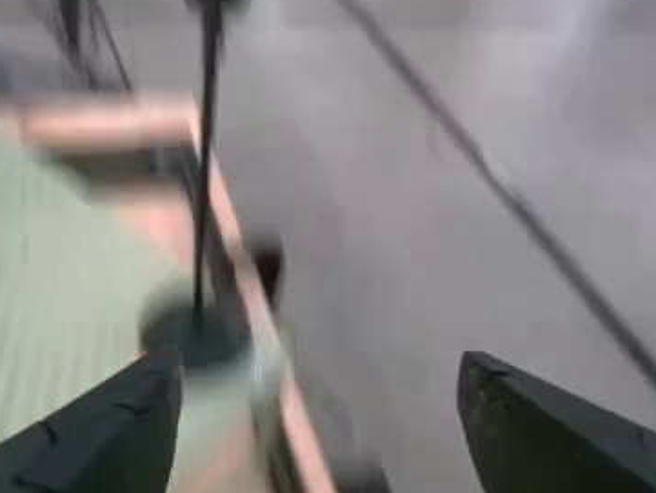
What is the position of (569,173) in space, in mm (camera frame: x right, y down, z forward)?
(976, -293, 2533)

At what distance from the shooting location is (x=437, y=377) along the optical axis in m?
1.652

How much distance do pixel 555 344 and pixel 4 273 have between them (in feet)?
5.690

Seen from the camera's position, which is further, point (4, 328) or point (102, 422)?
point (4, 328)

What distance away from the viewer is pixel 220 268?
60.6 centimetres

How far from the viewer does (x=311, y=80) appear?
2665mm

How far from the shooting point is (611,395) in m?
1.730

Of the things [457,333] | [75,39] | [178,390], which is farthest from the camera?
[457,333]

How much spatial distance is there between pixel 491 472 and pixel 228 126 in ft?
7.557

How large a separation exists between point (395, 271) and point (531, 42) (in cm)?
209.6

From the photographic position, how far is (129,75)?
2.385 m

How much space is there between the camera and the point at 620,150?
2.750 metres

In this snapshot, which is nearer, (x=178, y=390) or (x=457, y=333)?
(x=178, y=390)

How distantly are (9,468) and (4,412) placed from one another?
0.930 feet

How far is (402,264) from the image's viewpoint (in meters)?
1.950

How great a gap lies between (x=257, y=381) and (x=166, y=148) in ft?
1.435

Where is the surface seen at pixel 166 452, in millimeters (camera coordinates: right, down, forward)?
(-26, 33, 91)

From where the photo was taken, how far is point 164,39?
2.645m

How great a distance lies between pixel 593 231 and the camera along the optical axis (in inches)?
89.65

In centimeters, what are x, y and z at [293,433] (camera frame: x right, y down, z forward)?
(-2.9, 15.2, 47.1)

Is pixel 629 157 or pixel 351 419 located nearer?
pixel 351 419

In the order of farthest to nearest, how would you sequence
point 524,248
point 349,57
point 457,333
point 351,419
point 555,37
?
point 555,37, point 349,57, point 524,248, point 457,333, point 351,419

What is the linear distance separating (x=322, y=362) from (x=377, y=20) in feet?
7.369
